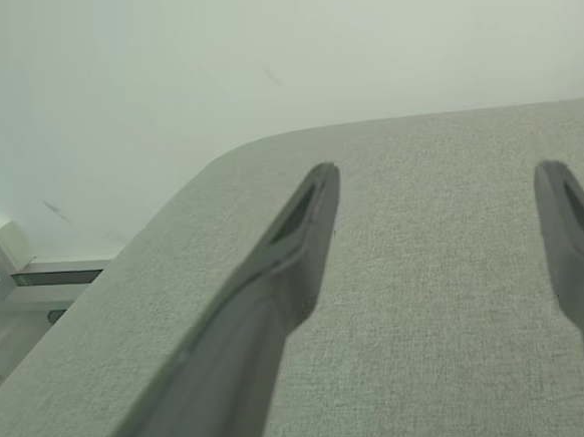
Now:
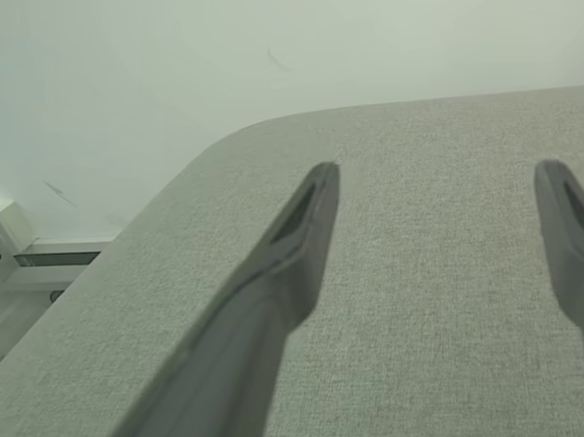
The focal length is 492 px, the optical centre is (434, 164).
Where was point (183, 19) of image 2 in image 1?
[181, 37]
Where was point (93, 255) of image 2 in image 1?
[93, 273]
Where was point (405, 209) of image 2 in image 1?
[406, 228]
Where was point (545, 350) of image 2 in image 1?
[548, 370]
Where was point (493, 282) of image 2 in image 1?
[494, 301]
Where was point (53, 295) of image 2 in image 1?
[52, 315]
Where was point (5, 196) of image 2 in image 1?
[2, 215]
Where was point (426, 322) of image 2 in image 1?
[429, 343]
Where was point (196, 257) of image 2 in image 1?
[196, 278]
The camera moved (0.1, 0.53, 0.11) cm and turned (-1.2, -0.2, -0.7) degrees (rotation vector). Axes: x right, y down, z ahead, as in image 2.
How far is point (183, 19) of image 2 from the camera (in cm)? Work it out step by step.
Match in image 1: (181, 37)
Lens distortion: small
With the camera's turn undone = (181, 37) rotated by (1.2, 0.2, 0.7) degrees = (183, 23)
Shift in y = 23 - 19 = 4 px, too small to triangulate
Depth ≈ 68.2 cm
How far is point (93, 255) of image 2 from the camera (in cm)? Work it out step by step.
Match in image 1: (93, 273)
Lens distortion: too large to triangulate
Depth ≈ 88.1 cm
